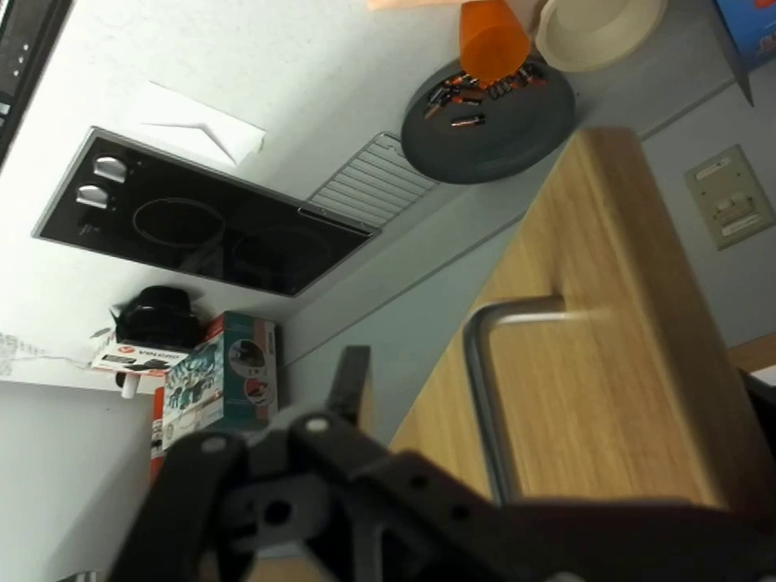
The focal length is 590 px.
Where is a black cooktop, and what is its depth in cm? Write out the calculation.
Pixel: (148, 208)
Edges: (65, 181), (325, 272)
Apparent size = sqrt((325 - 65)^2 + (272 - 181)^2) = 275 px
True size ≈ 49.1 cm
Distance from the camera = focal length * true size / apparent size = 590 * 49.1 / 275 = 105.3 cm
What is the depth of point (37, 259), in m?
1.043
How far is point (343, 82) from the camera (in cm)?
78.2
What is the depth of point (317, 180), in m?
0.955
